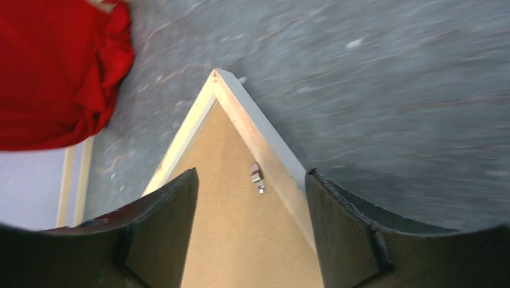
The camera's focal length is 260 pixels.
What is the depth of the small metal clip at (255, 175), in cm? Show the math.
Physical size ~ 2.3 cm
Edge pixels: (252, 164), (261, 193)
Apparent size = sqrt((261 - 252)**2 + (193 - 164)**2) = 30 px
Distance = focal length * physical size / apparent size = 260 * 2.3 / 30 = 19.9 cm
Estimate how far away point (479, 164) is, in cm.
11.1
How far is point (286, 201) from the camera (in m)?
0.165
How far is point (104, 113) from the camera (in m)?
0.439
